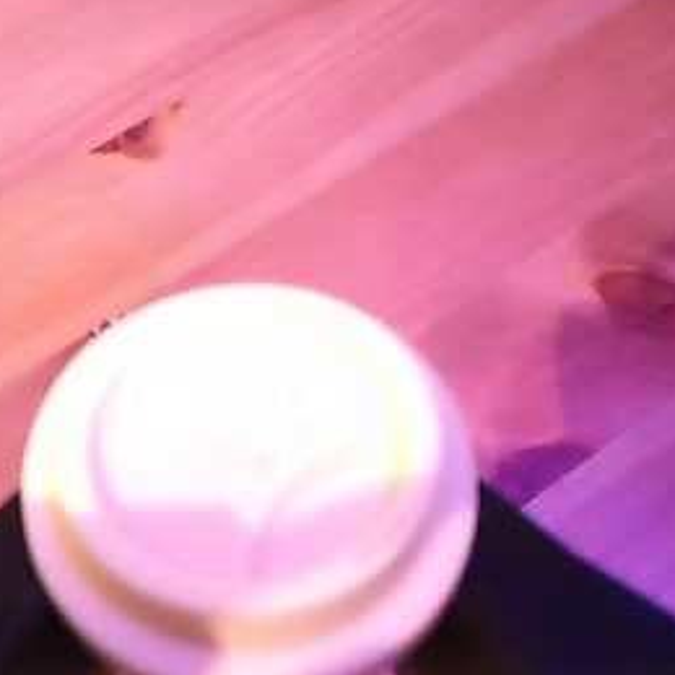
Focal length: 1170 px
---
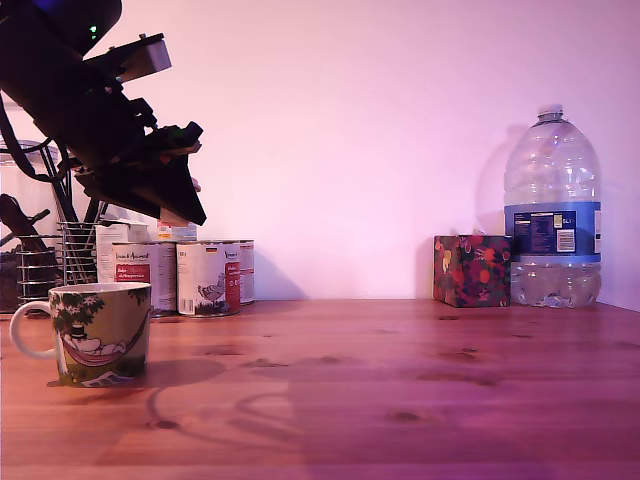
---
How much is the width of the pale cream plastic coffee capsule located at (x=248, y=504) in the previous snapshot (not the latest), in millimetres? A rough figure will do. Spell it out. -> thirty-two millimetres
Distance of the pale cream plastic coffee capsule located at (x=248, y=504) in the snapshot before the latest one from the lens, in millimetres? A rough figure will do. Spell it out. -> eighty-two millimetres
